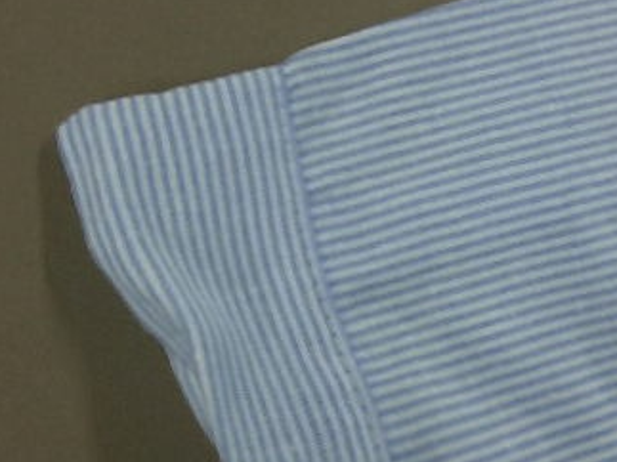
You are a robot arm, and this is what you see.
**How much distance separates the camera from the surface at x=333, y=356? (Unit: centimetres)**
16.2cm

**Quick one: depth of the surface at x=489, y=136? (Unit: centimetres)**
17.5cm

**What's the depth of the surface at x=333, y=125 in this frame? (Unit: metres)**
0.169m

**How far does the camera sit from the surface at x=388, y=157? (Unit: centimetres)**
17.0cm

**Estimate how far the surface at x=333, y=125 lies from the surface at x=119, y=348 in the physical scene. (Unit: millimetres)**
58mm

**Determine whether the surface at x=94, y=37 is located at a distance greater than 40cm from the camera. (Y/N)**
N

